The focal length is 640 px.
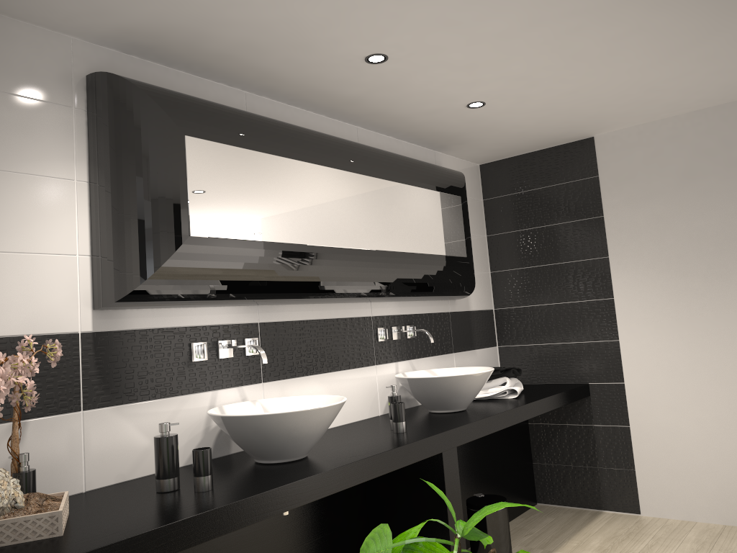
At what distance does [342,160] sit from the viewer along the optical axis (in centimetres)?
322

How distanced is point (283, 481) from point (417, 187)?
203cm

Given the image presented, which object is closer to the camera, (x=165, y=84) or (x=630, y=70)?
(x=165, y=84)

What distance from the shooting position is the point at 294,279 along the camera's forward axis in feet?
9.46

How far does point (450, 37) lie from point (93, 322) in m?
1.83

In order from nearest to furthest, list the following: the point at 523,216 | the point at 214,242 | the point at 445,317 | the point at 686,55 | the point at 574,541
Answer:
the point at 214,242, the point at 686,55, the point at 574,541, the point at 445,317, the point at 523,216

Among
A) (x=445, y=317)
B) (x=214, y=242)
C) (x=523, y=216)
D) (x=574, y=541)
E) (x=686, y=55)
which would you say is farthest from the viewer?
(x=523, y=216)

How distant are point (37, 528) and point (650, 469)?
3655 millimetres

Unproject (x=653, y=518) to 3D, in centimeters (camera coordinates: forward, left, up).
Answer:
(404, -180, -167)

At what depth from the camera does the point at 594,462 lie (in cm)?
431

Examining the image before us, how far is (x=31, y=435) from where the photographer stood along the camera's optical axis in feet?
6.98

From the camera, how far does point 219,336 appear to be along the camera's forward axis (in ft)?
9.14

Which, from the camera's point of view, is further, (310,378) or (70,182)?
(310,378)

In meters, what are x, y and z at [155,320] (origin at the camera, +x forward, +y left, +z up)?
(2.55, 0.85, -0.26)

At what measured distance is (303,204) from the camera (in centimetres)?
294

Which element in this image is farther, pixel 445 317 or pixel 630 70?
pixel 445 317

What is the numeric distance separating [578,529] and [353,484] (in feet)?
7.41

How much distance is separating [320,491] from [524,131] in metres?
2.80

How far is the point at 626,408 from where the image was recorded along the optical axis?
4.20 metres

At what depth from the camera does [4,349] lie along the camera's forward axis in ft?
6.89

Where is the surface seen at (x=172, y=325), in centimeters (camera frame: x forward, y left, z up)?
(261, 80, -28)

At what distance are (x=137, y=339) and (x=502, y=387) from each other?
90.2 inches

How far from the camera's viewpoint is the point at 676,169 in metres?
4.07
